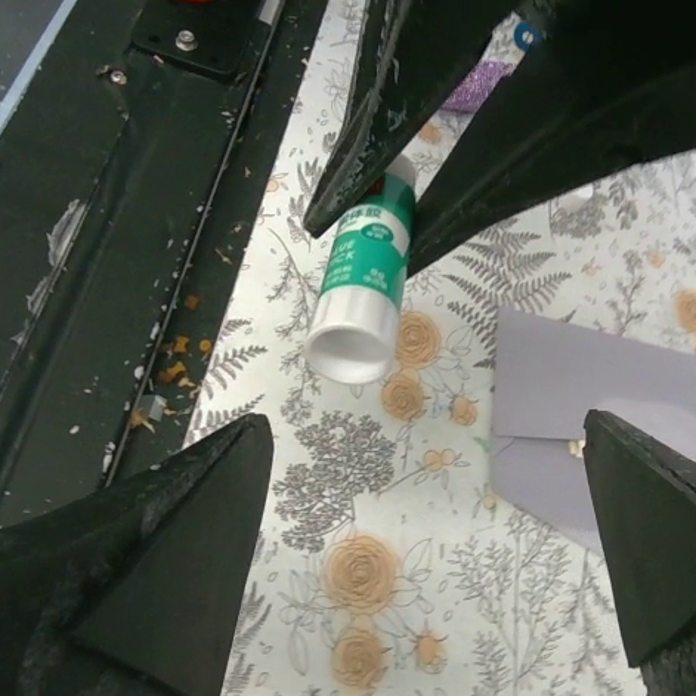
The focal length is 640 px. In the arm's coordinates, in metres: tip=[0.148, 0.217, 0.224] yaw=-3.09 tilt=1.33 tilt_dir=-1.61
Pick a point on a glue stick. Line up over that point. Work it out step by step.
Glue stick: at (350, 342)
Where the gripper would land: (300, 552)
Offset right in the picture ≈ -0.021 m (measured parallel to the ground, though from here the point appears right of the landing spot)
Offset up in the picture ≈ 0.012 m
Picture right, in the arm's axes = (cos(yaw), sin(yaw)) = (cos(-3.09), sin(-3.09)) = (-0.999, -0.052)
Picture up, in the arm's axes = (-sin(yaw), cos(yaw)) = (0.052, -0.999)
Move = offset right × picture right + offset up × picture up = -0.021 × (-0.999, -0.052) + 0.012 × (0.052, -0.999) = (0.022, -0.011) m
New position = tip + move = (0.148, 0.217) + (0.022, -0.011) = (0.170, 0.206) m
Distance to move = √(0.022² + (-0.011)²) = 0.025 m
Lined up already (within 0.02 m)? 0.025 ≥ 0.02, so no
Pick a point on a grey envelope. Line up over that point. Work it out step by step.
Grey envelope: at (572, 370)
Where the gripper would land: (300, 552)
Offset right in the picture ≈ 0.176 m
Offset up in the picture ≈ 0.126 m
Picture right, in the arm's axes = (cos(yaw), sin(yaw)) = (cos(-3.09), sin(-3.09)) = (-0.999, -0.052)
Picture up, in the arm's axes = (-sin(yaw), cos(yaw)) = (0.052, -0.999)
Move = offset right × picture right + offset up × picture up = 0.176 × (-0.999, -0.052) + 0.126 × (0.052, -0.999) = (-0.169, -0.135) m
New position = tip + move = (0.148, 0.217) + (-0.169, -0.135) = (-0.021, 0.082) m
Distance to move = √((-0.169)² + (-0.135)²) = 0.216 m
Lined up already (within 0.02 m)? 0.216 ≥ 0.02, so no
